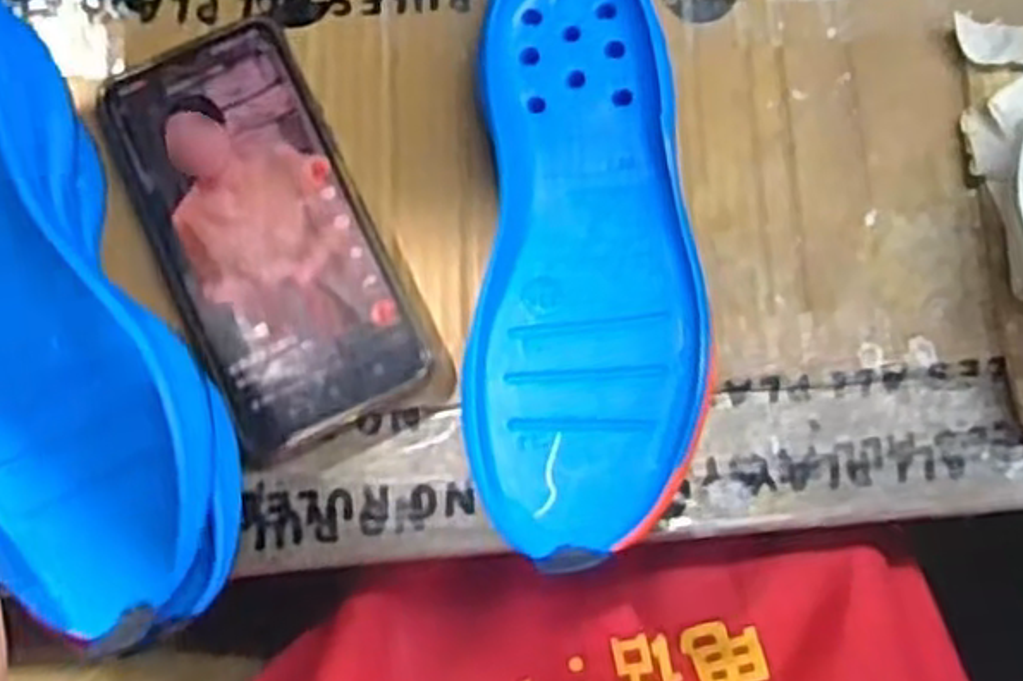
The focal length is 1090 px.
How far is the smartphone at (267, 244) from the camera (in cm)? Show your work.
Edge pixels: (176, 49), (352, 423)
True size across the line of sight ≈ 16.2 cm
Size in the image = √((352 - 176)² + (423 - 49)²) = 413 px
Distance = focal length × true size / size in the image = 1090 × 16.2 / 413 = 42.8 cm
